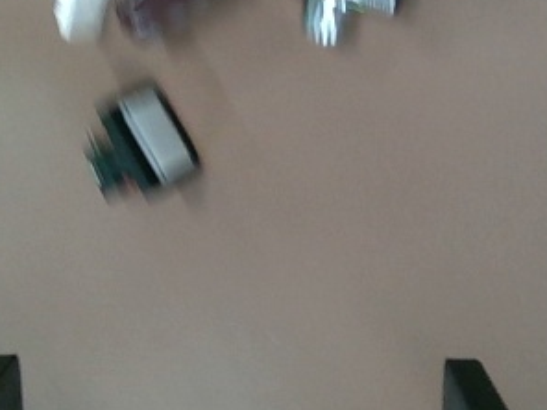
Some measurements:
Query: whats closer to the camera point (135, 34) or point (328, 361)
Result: point (135, 34)
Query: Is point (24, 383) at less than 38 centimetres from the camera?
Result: no
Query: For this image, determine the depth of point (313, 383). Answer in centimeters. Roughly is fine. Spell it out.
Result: thirty-nine centimetres
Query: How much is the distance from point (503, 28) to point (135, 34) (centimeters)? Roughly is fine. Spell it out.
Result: sixteen centimetres
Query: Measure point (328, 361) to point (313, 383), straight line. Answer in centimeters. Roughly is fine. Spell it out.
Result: two centimetres
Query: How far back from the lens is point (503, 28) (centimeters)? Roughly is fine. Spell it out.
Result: twenty-seven centimetres
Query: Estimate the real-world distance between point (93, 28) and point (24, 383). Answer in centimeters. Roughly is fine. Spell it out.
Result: twenty-eight centimetres
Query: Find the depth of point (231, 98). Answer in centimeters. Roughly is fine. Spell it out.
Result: thirty-four centimetres
